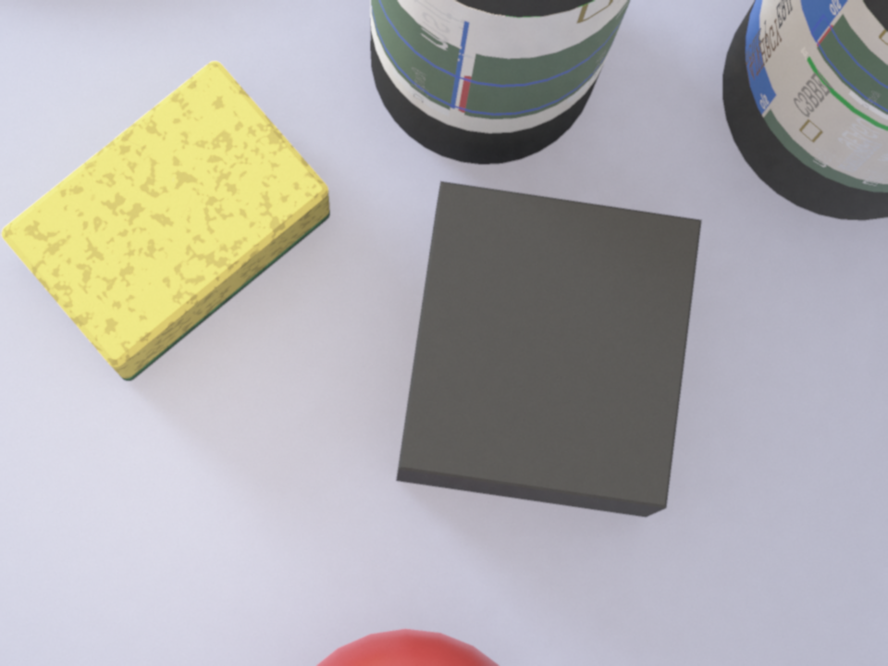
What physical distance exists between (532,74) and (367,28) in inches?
4.67

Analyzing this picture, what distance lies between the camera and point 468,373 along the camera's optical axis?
1.879 ft

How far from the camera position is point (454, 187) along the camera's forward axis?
0.582 m

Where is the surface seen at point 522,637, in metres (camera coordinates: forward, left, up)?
(0.604, -0.025, -0.097)

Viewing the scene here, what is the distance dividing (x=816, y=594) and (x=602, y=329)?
116 millimetres

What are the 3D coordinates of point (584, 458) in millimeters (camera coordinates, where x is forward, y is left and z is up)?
(570, -42, -37)

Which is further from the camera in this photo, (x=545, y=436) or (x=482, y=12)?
(x=545, y=436)

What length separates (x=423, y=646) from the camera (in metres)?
0.548

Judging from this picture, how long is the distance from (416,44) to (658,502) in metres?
0.154

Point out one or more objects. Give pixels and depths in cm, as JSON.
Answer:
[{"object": "sponge", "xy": [170, 220], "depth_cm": 58.5}]

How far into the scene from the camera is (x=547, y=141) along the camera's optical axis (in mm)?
620

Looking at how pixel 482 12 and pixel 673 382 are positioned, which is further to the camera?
pixel 673 382

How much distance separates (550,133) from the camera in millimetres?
612

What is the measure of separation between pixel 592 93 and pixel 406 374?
0.370 feet

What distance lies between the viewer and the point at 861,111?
20.84 inches

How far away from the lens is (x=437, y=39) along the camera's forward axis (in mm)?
515

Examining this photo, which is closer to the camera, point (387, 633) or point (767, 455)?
point (387, 633)

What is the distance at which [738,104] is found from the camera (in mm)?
614
